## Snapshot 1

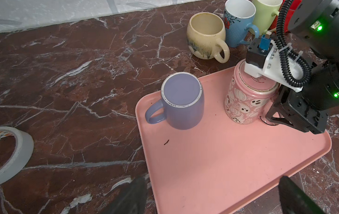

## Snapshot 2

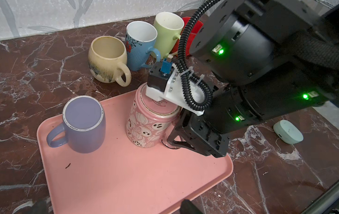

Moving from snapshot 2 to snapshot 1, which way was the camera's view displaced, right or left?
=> Left
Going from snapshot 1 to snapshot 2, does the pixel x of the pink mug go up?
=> No
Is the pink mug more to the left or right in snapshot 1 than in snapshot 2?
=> Right
